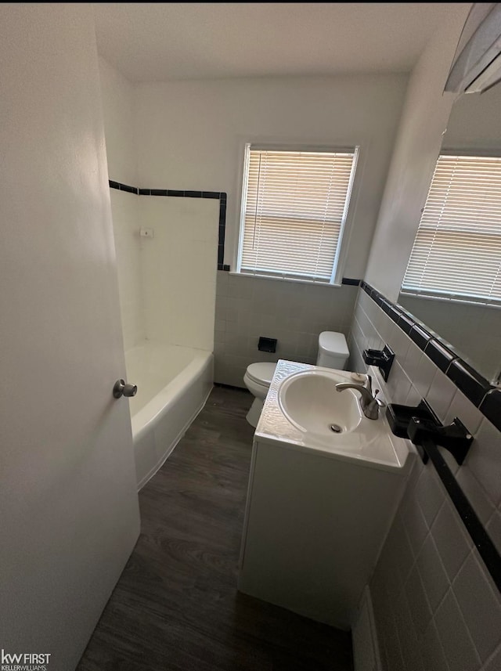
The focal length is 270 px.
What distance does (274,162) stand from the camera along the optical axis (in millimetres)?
1958

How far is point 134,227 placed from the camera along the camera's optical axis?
2.22 meters

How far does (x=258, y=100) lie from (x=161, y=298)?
1641mm

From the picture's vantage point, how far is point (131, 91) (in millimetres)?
1971

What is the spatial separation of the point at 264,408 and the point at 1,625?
0.83 m

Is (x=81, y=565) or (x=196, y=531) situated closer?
(x=81, y=565)

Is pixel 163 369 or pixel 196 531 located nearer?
pixel 196 531

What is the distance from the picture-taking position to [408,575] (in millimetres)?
747

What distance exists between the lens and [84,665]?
918 millimetres

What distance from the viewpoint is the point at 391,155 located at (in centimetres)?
176

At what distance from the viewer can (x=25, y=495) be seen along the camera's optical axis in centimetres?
63

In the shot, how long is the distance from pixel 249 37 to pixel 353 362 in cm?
195

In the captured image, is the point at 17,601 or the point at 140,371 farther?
the point at 140,371

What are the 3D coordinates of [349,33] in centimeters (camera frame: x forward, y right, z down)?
(133, 48, -148)

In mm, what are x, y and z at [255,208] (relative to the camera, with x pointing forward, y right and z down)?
(2084, 39, -971)

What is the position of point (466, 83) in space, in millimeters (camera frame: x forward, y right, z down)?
(913, 723, -846)

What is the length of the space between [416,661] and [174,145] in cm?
279

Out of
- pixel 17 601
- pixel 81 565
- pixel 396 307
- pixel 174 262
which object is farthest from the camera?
pixel 174 262

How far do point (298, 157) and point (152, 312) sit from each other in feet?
5.71

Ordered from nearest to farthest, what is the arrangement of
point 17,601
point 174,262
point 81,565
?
point 17,601, point 81,565, point 174,262

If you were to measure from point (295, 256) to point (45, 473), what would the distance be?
196 centimetres

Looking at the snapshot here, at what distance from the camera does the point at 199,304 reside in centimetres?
239

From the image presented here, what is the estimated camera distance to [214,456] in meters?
1.78
